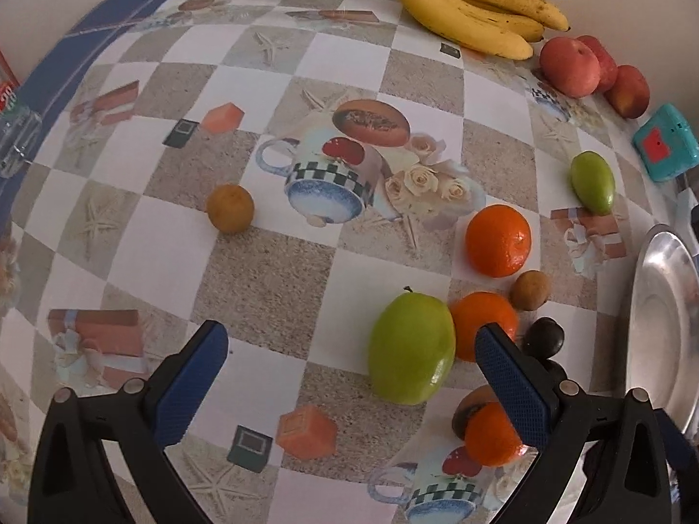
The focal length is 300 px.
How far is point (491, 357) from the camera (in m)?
0.093
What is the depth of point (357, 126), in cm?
19.2
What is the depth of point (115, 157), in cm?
16.9
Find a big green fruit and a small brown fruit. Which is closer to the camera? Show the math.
Big green fruit: at (411, 347), depth ≈ 11.4 cm
Small brown fruit: at (229, 208), depth ≈ 14.2 cm
Comparison: 11.4 < 14.2
Closer to the camera: big green fruit
